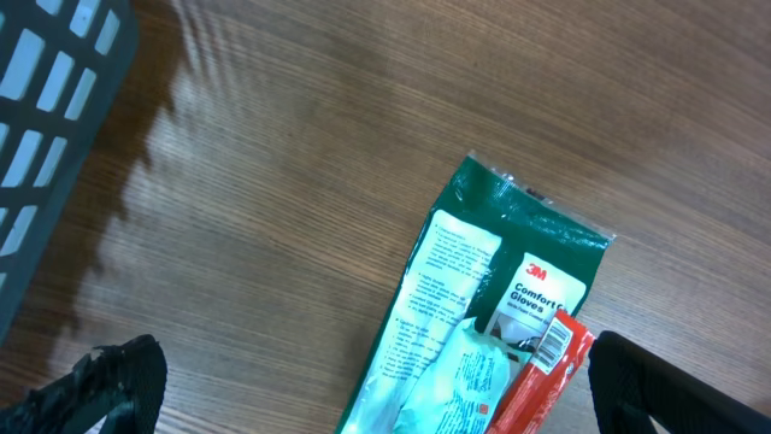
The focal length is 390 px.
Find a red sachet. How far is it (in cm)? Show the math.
Pixel: (555, 362)
Opposite edges: (523, 370), (561, 394)
Size in the image = sqrt((561 - 523)^2 + (394 - 370)^2) = 45 px
Physical size ≈ 2.8 cm
Distance = focal length * physical size / size in the image = 390 * 2.8 / 45 = 24.3 cm
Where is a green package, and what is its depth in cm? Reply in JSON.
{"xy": [501, 267], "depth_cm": 27.2}
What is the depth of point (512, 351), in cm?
25.3
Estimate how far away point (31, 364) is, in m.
0.238
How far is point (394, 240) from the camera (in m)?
0.275
